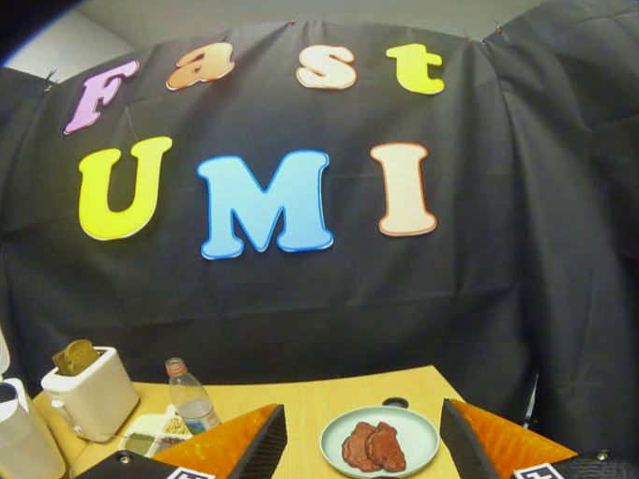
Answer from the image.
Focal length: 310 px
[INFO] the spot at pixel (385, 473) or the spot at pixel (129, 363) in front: the spot at pixel (385, 473)
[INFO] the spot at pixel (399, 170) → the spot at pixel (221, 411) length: 833mm
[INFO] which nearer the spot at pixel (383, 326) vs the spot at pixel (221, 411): the spot at pixel (221, 411)
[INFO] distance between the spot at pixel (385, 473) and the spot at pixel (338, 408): 228mm
